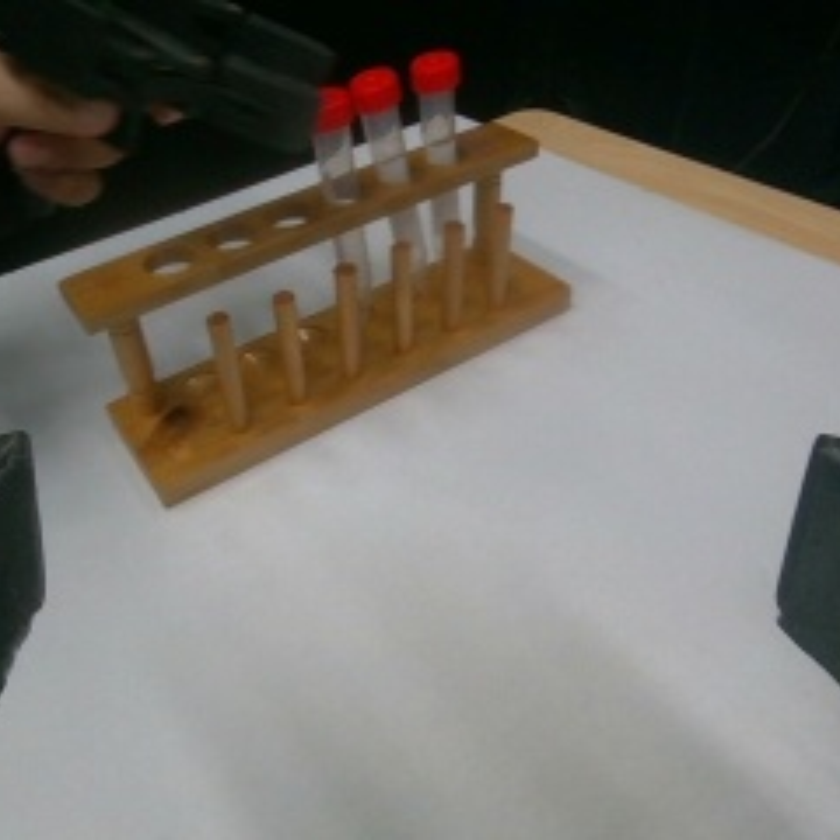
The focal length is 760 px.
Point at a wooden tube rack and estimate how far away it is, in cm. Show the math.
Position in the image: (204, 421)
Endpoints: (127, 387), (510, 234)
Span in the image = √((510 - 127)² + (387 - 234)²) = 412 px
Real span ≈ 19.5 cm
Distance from the camera = focal length × real span / span in the image = 760 × 19.5 / 412 = 36.0 cm
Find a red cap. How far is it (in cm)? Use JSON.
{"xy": [439, 64], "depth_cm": 33.8}
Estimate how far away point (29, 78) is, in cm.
27.8
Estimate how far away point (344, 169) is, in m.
0.34
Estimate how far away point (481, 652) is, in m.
0.27
